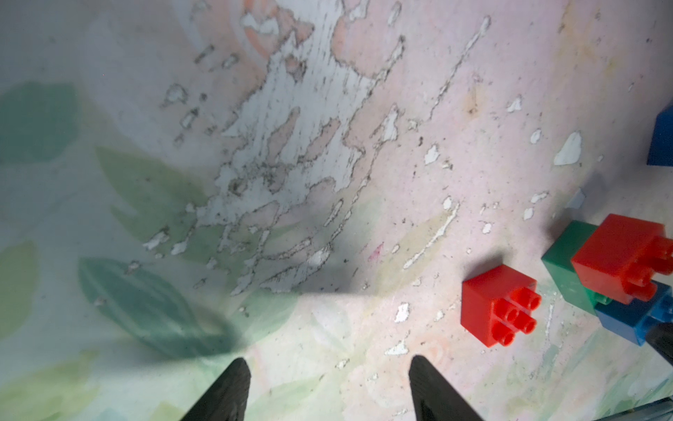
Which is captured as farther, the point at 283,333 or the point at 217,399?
the point at 283,333

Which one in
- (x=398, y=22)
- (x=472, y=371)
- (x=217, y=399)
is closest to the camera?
(x=217, y=399)

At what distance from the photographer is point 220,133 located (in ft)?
0.249

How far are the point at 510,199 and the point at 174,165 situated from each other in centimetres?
15.6

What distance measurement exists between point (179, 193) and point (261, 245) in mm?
32

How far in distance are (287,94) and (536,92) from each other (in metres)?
0.117

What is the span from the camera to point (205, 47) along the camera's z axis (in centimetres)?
7.0

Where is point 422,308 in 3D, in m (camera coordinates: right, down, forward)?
(0.048, 0.052, 0.131)

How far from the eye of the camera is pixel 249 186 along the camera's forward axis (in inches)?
3.27

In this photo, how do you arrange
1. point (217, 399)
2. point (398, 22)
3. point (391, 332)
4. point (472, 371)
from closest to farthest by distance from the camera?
1. point (217, 399)
2. point (398, 22)
3. point (391, 332)
4. point (472, 371)

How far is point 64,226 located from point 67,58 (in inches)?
1.70

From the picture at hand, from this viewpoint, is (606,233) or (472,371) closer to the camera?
(606,233)

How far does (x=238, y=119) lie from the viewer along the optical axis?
77mm

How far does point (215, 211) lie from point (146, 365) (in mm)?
65

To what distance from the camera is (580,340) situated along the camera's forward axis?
21.6 cm

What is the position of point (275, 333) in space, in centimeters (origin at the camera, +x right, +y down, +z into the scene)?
(-2.7, 5.2, 10.2)

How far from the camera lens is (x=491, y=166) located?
120 mm

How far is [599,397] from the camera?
0.288 meters

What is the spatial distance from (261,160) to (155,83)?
34mm

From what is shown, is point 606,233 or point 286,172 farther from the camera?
point 606,233

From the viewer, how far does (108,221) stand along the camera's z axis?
0.234ft

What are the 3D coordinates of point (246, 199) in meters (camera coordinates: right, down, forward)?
(-0.032, -0.003, 0.084)

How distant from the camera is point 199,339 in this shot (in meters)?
0.091
